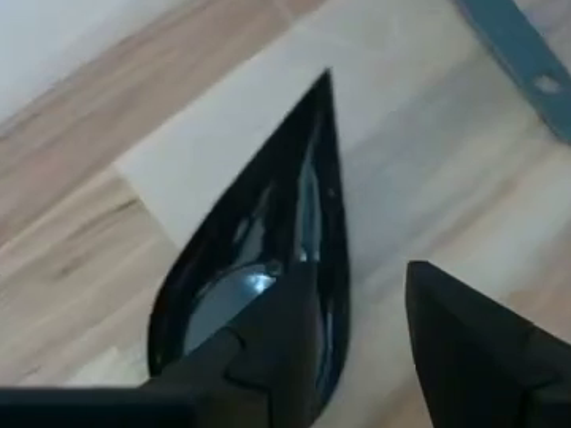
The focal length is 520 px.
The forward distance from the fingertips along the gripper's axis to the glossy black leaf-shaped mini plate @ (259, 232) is 2 cm.
